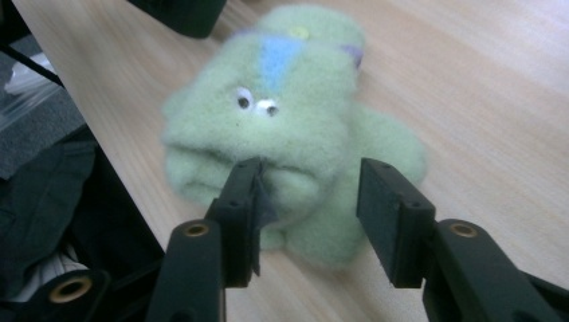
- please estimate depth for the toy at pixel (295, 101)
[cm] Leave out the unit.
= 11.3
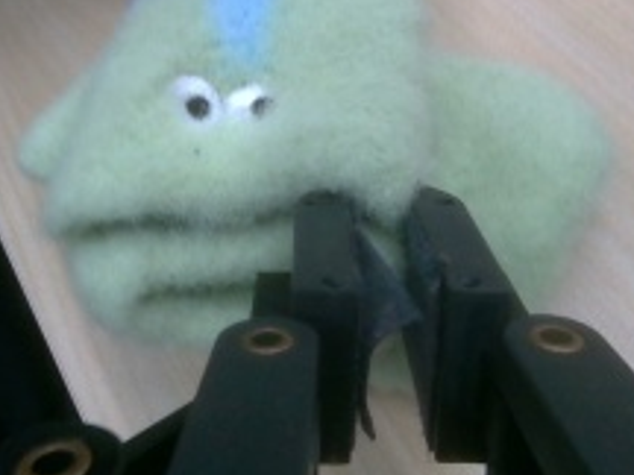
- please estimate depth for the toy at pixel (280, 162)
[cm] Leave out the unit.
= 9.2
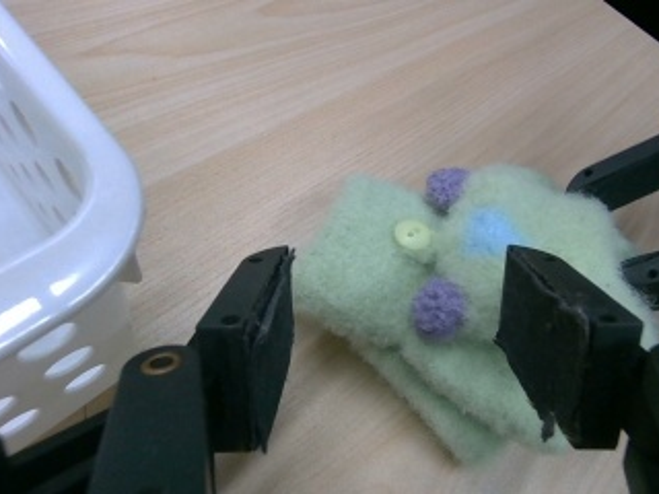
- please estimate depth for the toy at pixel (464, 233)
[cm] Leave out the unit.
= 12.8
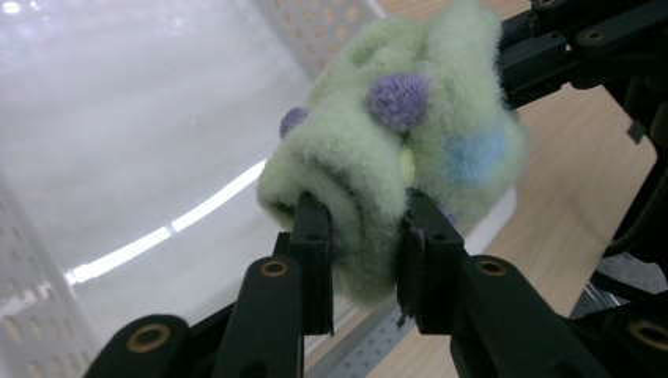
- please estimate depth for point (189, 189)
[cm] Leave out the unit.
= 20.0
